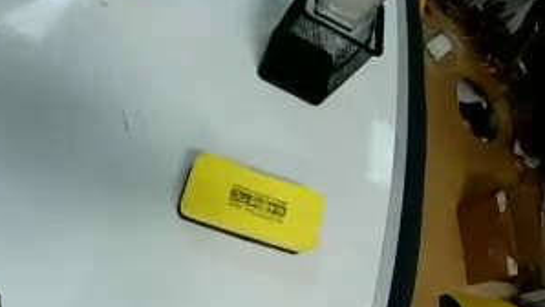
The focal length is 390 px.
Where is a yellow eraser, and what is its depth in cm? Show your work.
Position in the image: (233, 198)
Opposite edges: (243, 238), (264, 174)
Apparent size = sqrt((264 - 243)**2 + (238 - 174)**2) = 67 px
Real size ~ 5.1 cm
Distance = focal length * real size / apparent size = 390 * 5.1 / 67 = 29.7 cm
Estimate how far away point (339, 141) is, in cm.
36.3
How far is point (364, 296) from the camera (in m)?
0.302
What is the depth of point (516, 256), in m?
1.105
